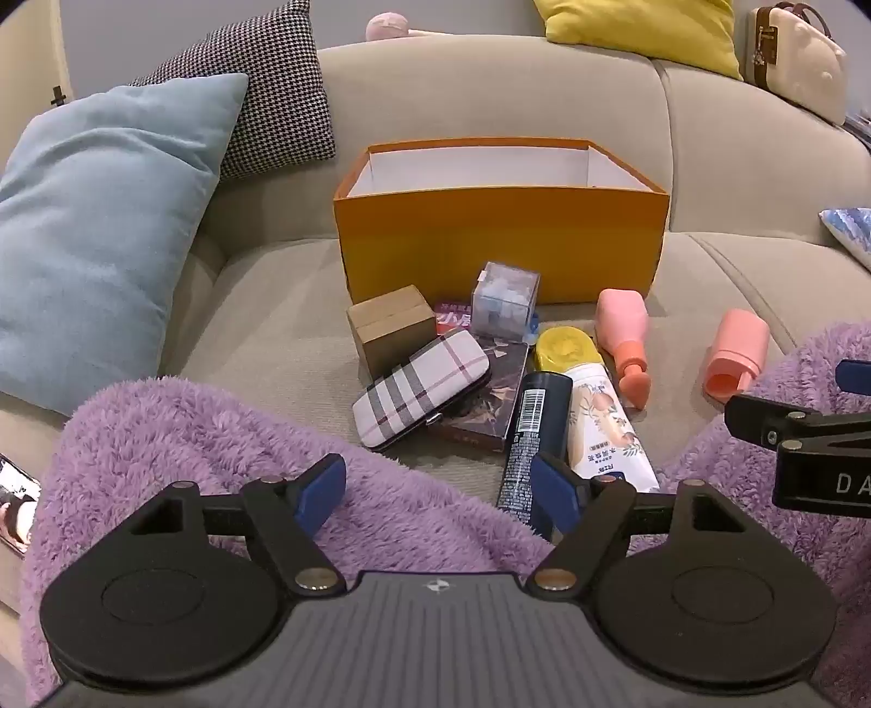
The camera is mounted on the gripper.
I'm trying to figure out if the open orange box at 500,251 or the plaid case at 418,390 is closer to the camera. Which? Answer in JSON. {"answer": "plaid case"}
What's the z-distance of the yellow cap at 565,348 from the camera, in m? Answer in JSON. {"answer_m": 0.311}
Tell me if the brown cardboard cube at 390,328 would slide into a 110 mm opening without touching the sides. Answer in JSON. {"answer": true}
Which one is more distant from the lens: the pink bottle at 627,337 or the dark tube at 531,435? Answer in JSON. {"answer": "pink bottle"}
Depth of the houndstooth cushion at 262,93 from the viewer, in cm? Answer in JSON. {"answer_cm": 39.6}
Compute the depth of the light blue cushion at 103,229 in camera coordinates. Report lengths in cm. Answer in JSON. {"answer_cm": 27.9}
